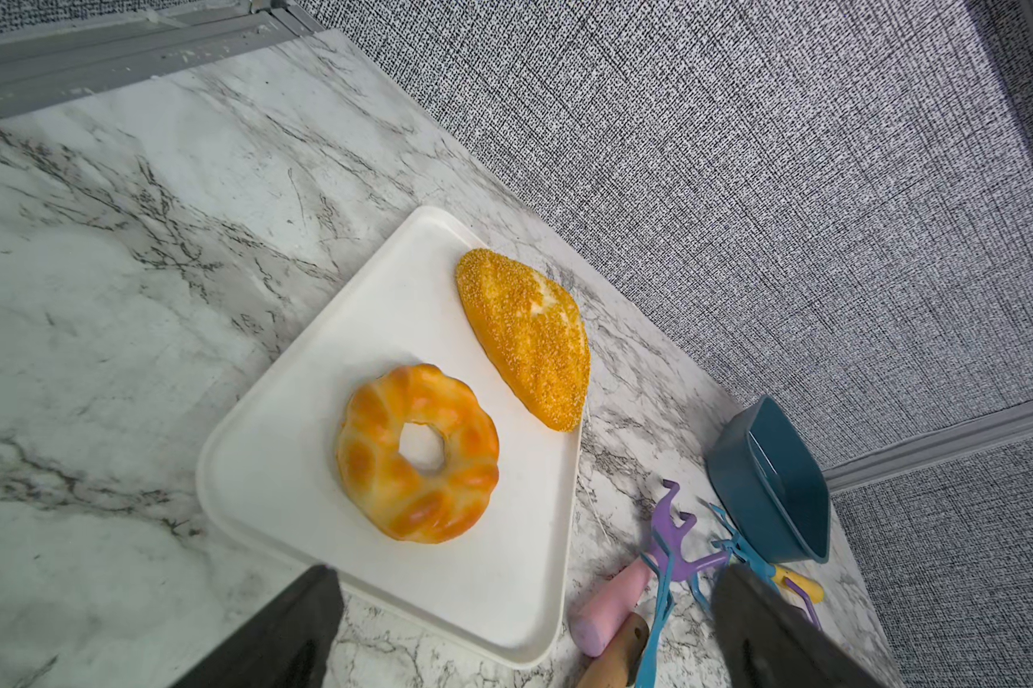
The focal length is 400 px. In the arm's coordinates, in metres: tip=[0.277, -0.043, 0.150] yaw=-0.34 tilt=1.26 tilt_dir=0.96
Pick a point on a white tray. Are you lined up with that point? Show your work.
White tray: pixel (478, 586)
Where the gripper would land if lowered straight down: (324, 640)
Error right in the picture: about 0.082 m
Error up in the picture: about 0.030 m
Picture right, in the arm's axes = (cos(yaw), sin(yaw)) = (cos(-0.34), sin(-0.34)) = (0.943, -0.333)
Picture up, in the arm's axes = (-sin(yaw), cos(yaw)) = (0.333, 0.943)
Move = error right * picture right + error up * picture up = 0.082 * (0.943, -0.333) + 0.030 * (0.333, 0.943) = (0.087, 0.001) m
New position = tip + move = (0.277, -0.043) + (0.087, 0.001) = (0.364, -0.042) m
Length of the move = sqrt(0.087^2 + 0.001^2) = 0.087 m
Lined up (within 0.02 m)? 0.087 >= 0.02, so no
